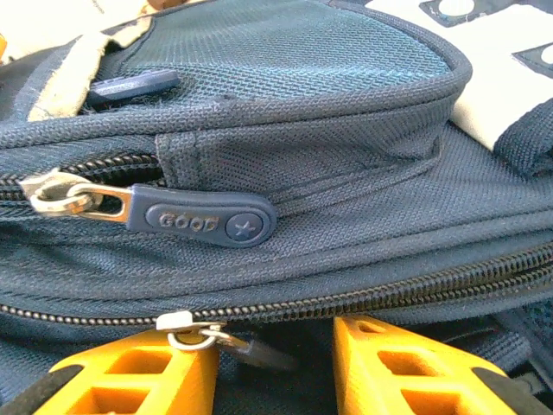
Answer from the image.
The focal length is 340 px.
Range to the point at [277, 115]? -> 7.0 cm, roughly.
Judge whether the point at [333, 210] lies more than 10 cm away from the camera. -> No.
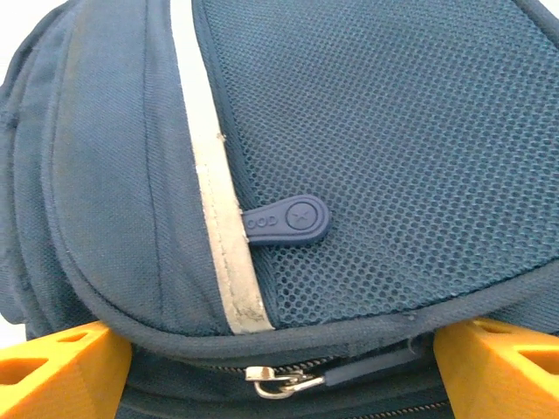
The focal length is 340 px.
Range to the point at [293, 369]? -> 8.3 cm, roughly.
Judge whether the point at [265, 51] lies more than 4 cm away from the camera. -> Yes.
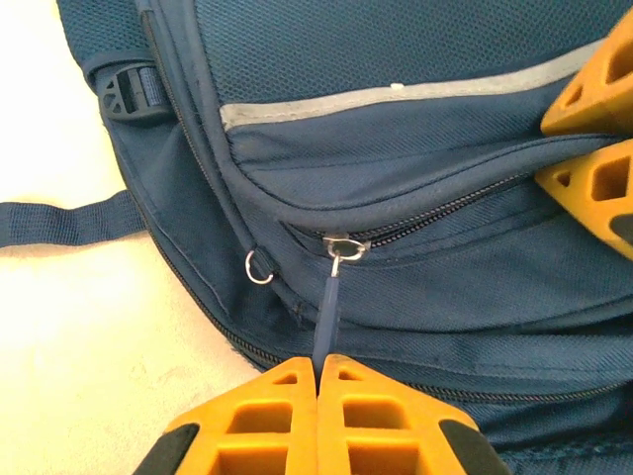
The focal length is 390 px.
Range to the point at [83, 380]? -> 17.7 cm, roughly.
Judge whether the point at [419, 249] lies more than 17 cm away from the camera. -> No.
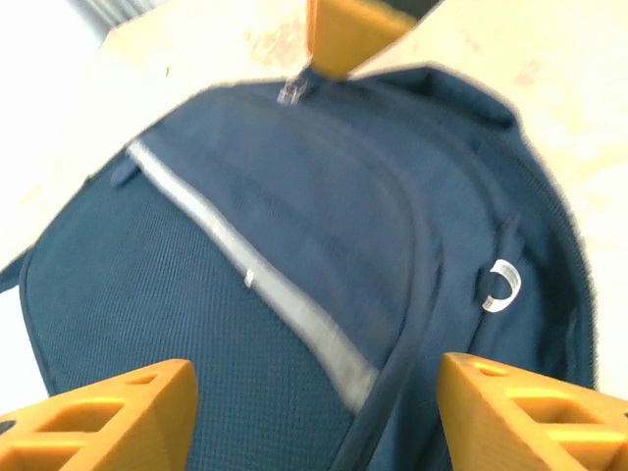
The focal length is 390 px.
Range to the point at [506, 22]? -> 26.3 cm, roughly.
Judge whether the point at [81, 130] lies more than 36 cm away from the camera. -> Yes.
